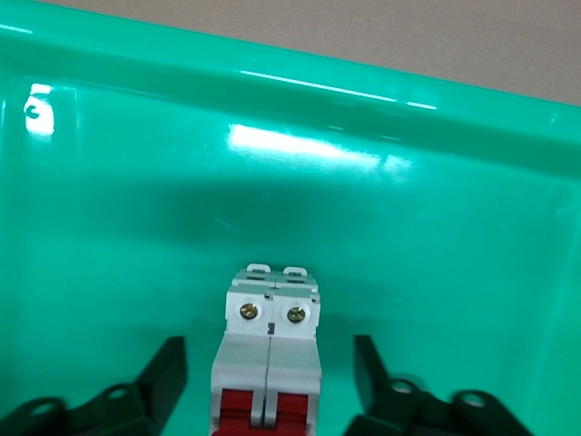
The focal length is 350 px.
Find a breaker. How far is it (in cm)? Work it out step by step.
Position in the image: (267, 363)
Edge pixels: (219, 349), (317, 352)
Apparent size = sqrt((317 - 219)^2 + (352 - 349)^2) = 98 px
True size: about 3.5 cm
Distance from the camera = focal length * true size / apparent size = 350 * 3.5 / 98 = 12.5 cm
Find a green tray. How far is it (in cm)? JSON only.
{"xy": [172, 158], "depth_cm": 16.6}
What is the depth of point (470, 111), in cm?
13.9
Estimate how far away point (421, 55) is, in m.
0.16
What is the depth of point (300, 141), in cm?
16.5
